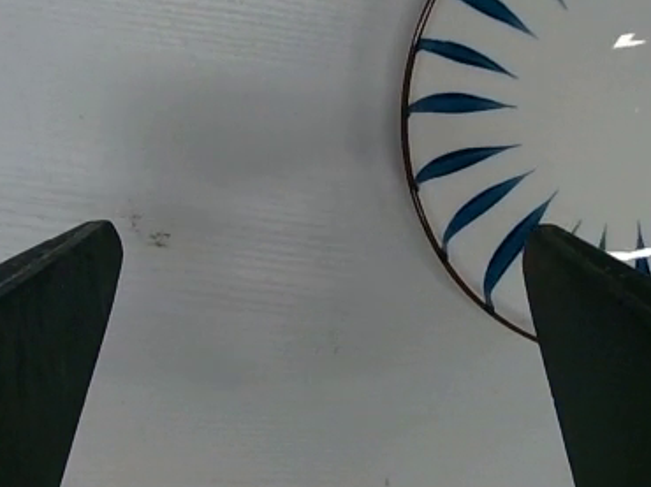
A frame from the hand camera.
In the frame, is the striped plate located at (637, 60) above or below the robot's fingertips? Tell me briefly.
The striped plate located at (637, 60) appears above the robot's fingertips in the frame.
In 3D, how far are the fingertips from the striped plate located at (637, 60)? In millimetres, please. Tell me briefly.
Distance is 189 millimeters.
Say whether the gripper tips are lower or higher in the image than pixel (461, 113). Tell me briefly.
In the image, the gripper tips appear lower than pixel (461, 113).
